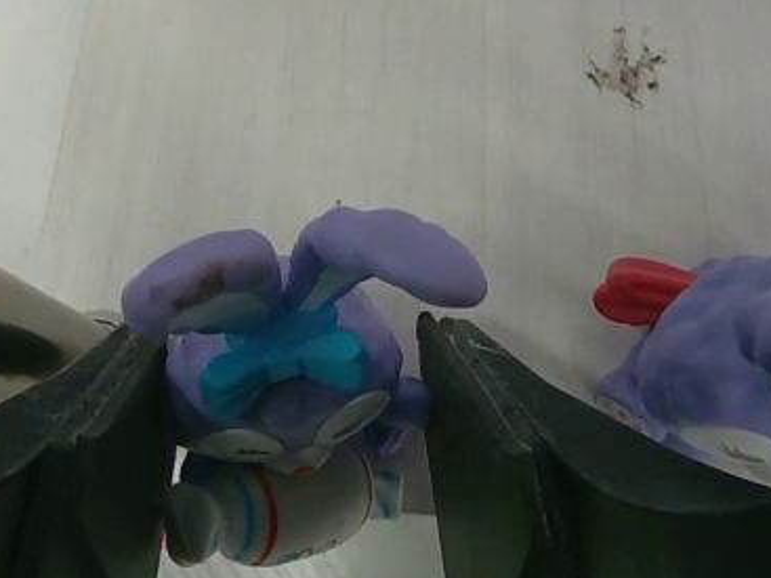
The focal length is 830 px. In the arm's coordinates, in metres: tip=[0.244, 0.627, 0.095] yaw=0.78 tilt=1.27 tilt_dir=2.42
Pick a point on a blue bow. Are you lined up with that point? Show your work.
Blue bow: at (295, 345)
Where the gripper would land, going straight down: (314, 324)
Gap right in the picture ~ 0.009 m, ignoring height (the point only appears left of the landing spot because of the viewpoint)
Gap up in the picture ~ -0.016 m
Picture right, in the arm's axes = (cos(yaw), sin(yaw)) = (cos(0.78), sin(0.78)) = (0.711, 0.703)
Picture up, in the arm's axes = (-sin(yaw), cos(yaw)) = (-0.703, 0.711)
Move = gap right * picture right + gap up * picture up = 0.009 * (0.711, 0.703) + (-0.016) * (-0.703, 0.711) = (0.018, -0.005) m
Target = tip + move = (0.244, 0.627) + (0.018, -0.005) = (0.262, 0.622) m
Distance to move = sqrt(0.018**2 + (-0.005)**2) = 0.019 m
Lined up (within 0.02 m)? 0.019 < 0.02, so yes
